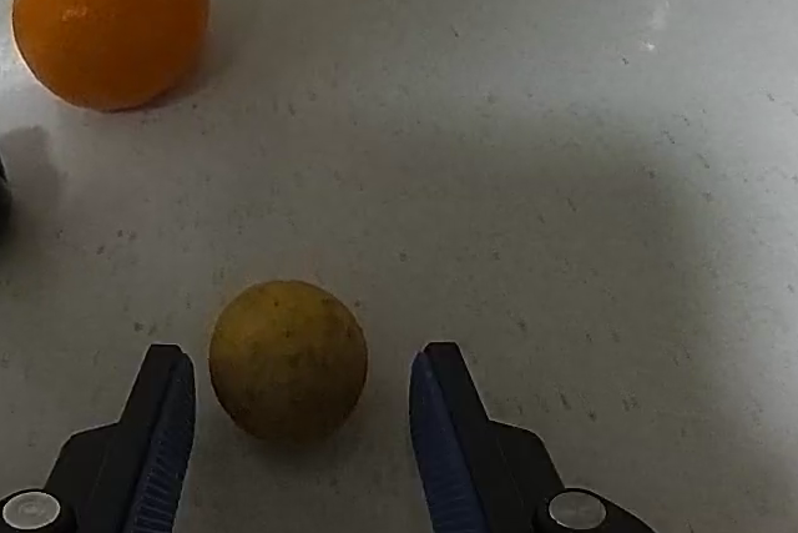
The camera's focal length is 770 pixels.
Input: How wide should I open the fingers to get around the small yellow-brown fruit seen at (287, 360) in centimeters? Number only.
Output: 2.6
